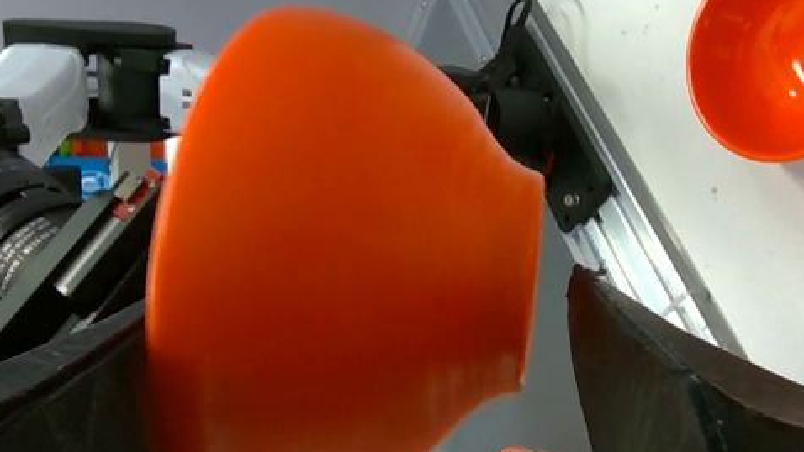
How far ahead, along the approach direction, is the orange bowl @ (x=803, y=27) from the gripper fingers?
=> 210 mm along the approach axis.
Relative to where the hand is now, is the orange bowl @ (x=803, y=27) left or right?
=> right
